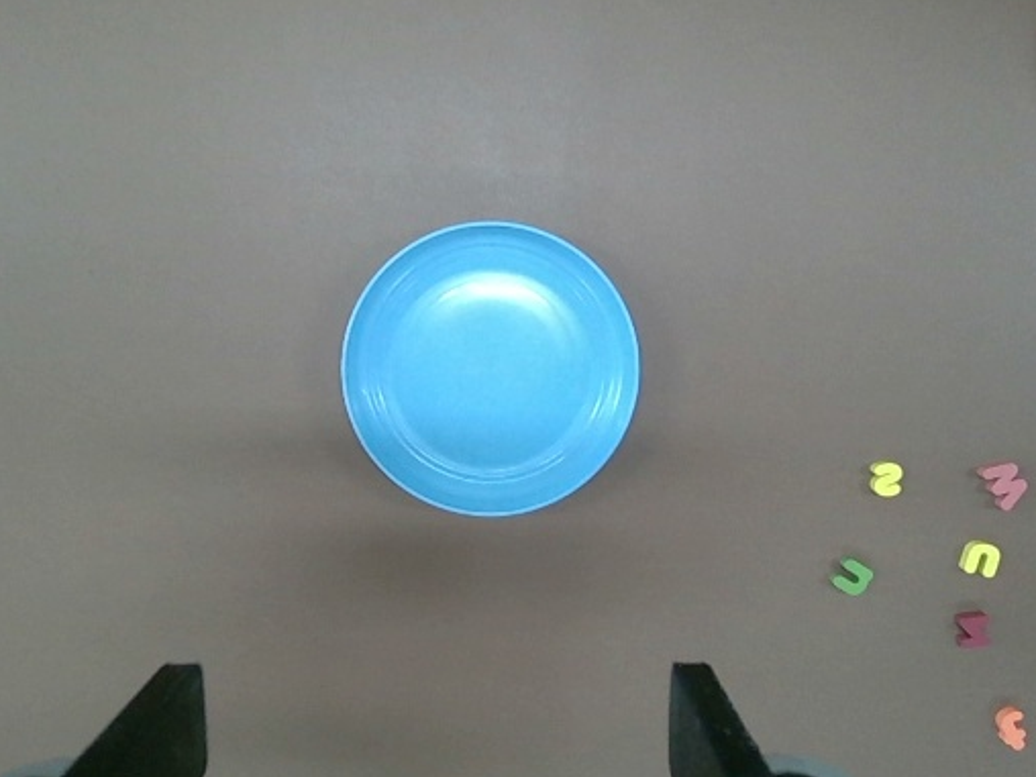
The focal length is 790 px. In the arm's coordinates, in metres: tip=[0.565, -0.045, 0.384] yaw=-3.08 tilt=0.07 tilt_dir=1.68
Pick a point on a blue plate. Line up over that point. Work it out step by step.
Blue plate: at (490, 347)
Spot straight below the gripper: (472, 384)
Offset right in the picture ≈ 0.013 m
Offset up in the picture ≈ 0.025 m
Picture right, in the arm's axes = (cos(yaw), sin(yaw)) = (cos(-3.08), sin(-3.08)) = (-0.998, -0.062)
Picture up, in the arm's axes = (-sin(yaw), cos(yaw)) = (0.062, -0.998)
Move = offset right × picture right + offset up × picture up = 0.013 × (-0.998, -0.062) + 0.025 × (0.062, -0.998) = (-0.011, -0.026) m
New position = tip + move = (0.565, -0.045) + (-0.011, -0.026) = (0.554, -0.071) m
Length of the move = √((-0.011)² + (-0.026)²) = 0.028 m
Lined up before the move (within 0.02 m)? 0.028 ≥ 0.02, so no
